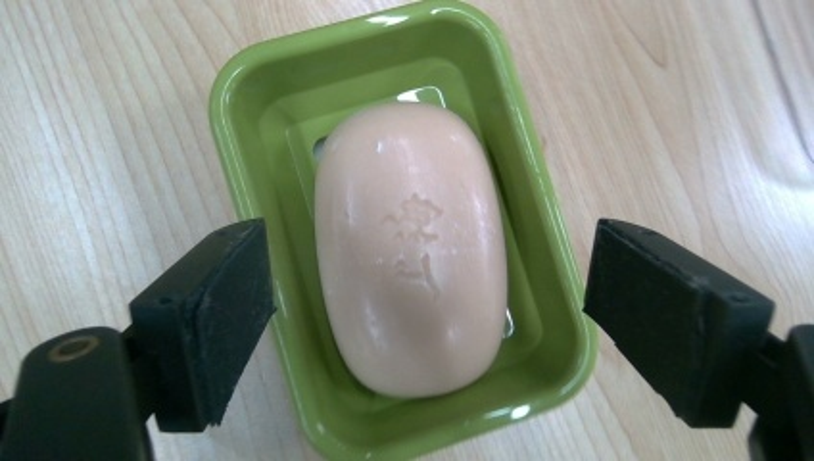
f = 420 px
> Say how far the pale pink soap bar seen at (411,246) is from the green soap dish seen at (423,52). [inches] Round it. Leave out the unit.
3
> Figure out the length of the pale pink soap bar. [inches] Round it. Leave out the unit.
3
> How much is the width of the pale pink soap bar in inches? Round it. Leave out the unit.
2
